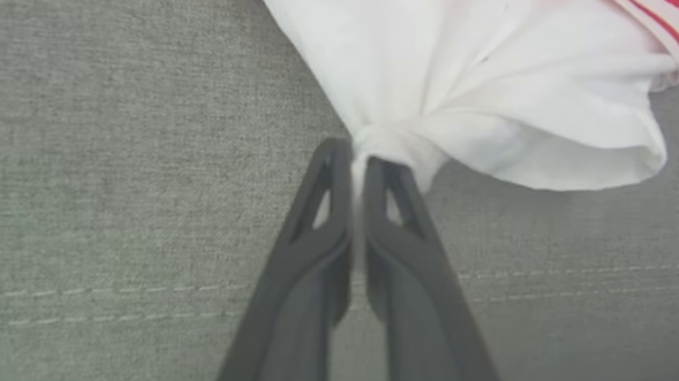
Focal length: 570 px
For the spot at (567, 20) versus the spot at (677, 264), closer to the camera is the spot at (567, 20).
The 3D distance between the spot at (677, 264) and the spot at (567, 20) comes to 10.3 centimeters.
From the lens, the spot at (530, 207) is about 18.4 centimeters away.
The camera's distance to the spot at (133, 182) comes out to 15.4 centimeters.
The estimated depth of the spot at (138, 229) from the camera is 15.2 centimeters.
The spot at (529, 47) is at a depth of 14.9 centimeters.
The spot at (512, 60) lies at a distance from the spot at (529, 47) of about 0.7 centimeters.
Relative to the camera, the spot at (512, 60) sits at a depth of 14.7 centimeters.
